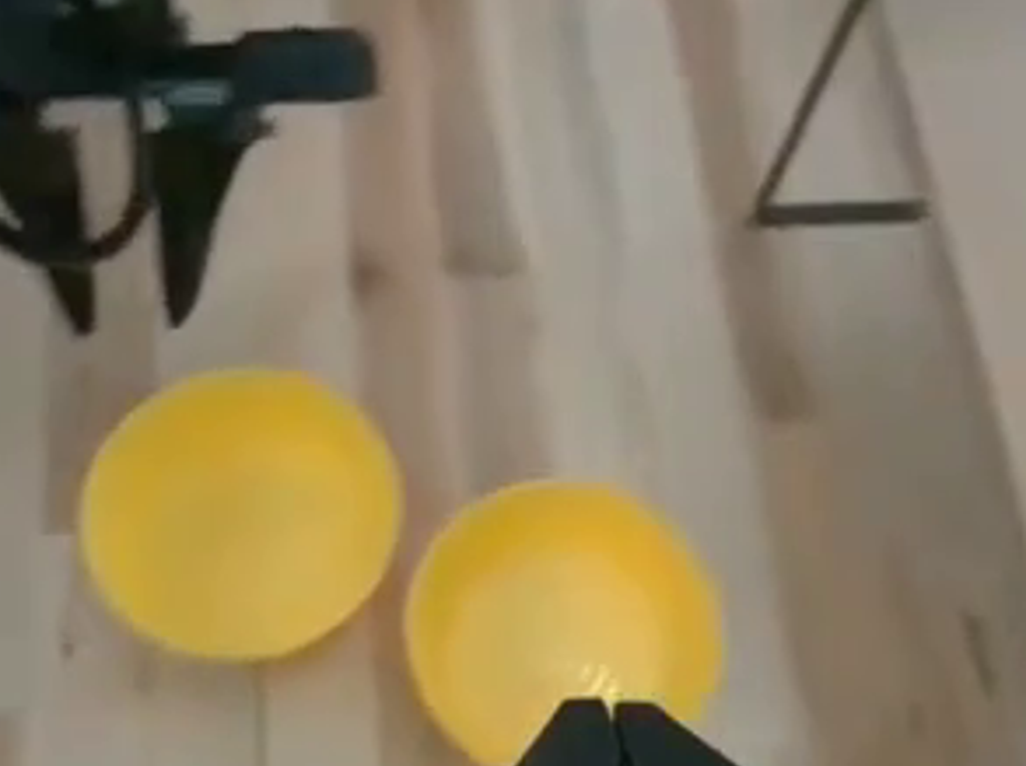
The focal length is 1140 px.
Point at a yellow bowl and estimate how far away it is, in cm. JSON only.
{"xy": [243, 487], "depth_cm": 48.3}
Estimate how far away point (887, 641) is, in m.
0.484
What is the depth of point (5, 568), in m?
0.465
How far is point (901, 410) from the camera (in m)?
0.524
